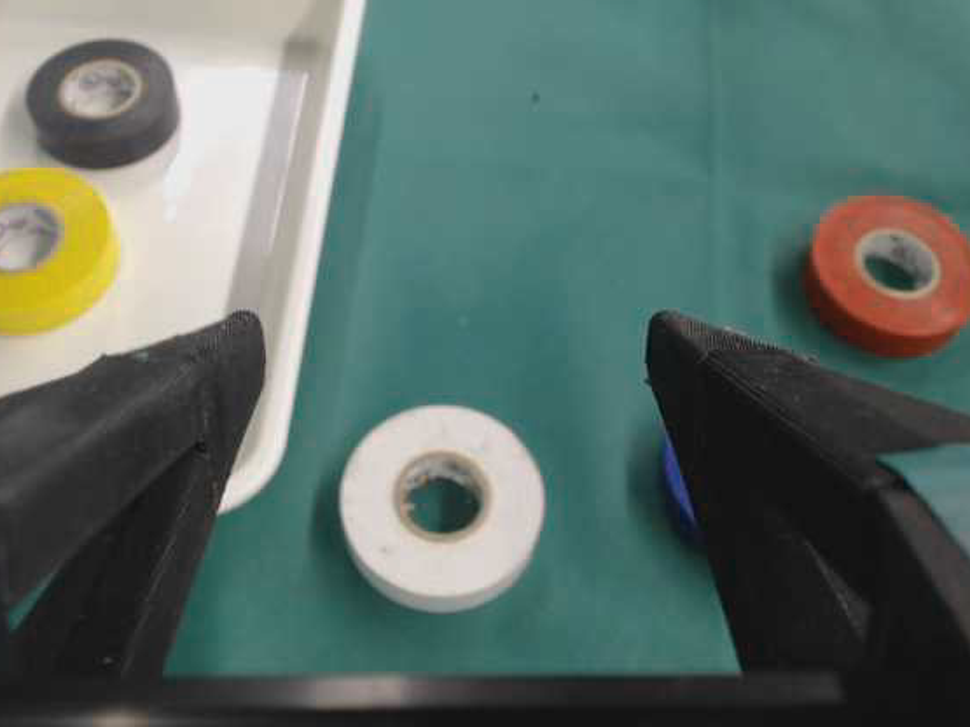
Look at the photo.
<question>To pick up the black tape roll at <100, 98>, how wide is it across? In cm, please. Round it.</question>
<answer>The width across the black tape roll at <100, 98> works out to 7 cm.</answer>
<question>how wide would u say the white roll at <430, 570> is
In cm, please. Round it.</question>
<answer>From the image, the width of the white roll at <430, 570> is estimated at 8 cm.</answer>
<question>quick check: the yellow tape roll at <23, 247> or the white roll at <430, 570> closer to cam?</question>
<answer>Between the yellow tape roll at <23, 247> and the white roll at <430, 570>, the one more in the foreground is the white roll.</answer>
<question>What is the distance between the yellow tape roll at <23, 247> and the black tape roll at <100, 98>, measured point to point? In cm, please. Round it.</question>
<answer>The distance of the yellow tape roll at <23, 247> from the black tape roll at <100, 98> is about 8 cm.</answer>
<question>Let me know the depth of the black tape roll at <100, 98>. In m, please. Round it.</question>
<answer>The distance from the camera to the black tape roll at <100, 98> is 0.51 m.</answer>
